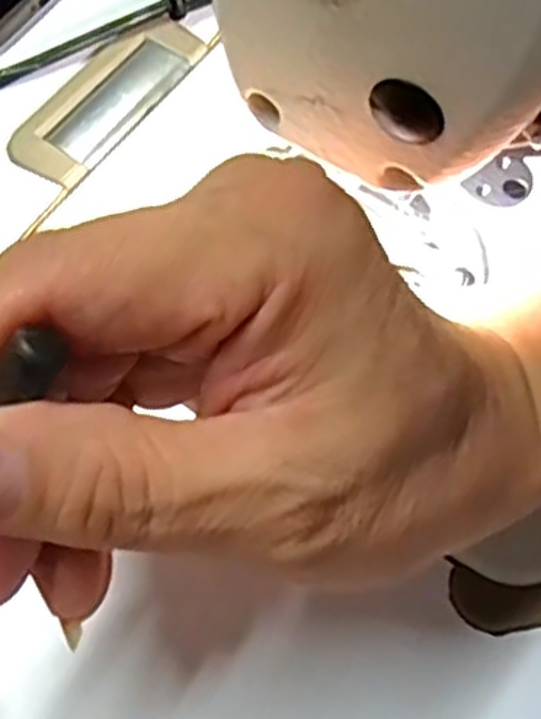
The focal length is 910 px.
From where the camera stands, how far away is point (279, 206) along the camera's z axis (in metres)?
0.15

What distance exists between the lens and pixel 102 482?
13.9 cm

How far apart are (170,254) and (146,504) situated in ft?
0.13

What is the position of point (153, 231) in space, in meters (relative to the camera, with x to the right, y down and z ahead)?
(-0.019, -0.021, 0.146)

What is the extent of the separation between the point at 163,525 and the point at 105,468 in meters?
0.01

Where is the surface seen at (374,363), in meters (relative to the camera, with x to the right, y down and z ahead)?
(0.018, 0.001, 0.157)

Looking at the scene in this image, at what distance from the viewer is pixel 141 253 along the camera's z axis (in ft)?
0.47

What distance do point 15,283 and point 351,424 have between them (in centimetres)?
6.0

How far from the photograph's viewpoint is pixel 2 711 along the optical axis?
0.713ft

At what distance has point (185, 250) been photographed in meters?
0.14

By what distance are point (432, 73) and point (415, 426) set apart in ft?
0.21

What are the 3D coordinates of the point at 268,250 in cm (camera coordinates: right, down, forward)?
(0.0, -1.8, 14.8)

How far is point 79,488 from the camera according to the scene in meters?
0.14

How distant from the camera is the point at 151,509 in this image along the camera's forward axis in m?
0.14

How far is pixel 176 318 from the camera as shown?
5.79 inches

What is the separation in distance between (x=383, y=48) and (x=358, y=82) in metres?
0.01

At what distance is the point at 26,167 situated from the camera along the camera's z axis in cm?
28.5

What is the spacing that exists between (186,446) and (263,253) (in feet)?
0.11
